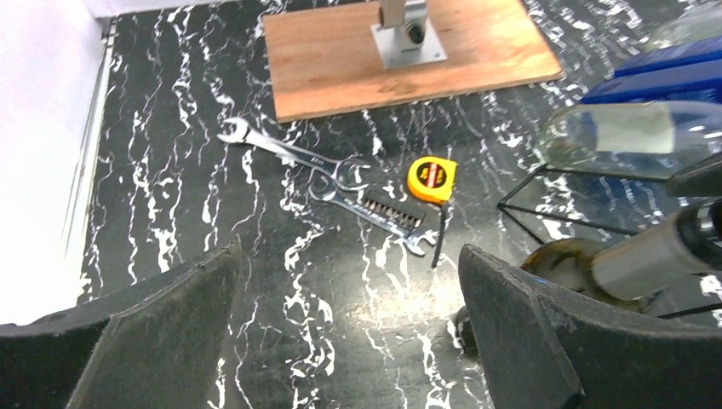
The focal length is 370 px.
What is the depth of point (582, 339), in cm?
7.0
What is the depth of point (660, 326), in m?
0.067
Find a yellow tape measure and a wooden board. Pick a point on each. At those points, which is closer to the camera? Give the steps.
Yellow tape measure: pixel (432, 170), depth ≈ 47.0 cm
Wooden board: pixel (332, 78), depth ≈ 55.0 cm
Comparison: 47.0 < 55.0
Answer: yellow tape measure
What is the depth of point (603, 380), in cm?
6.5
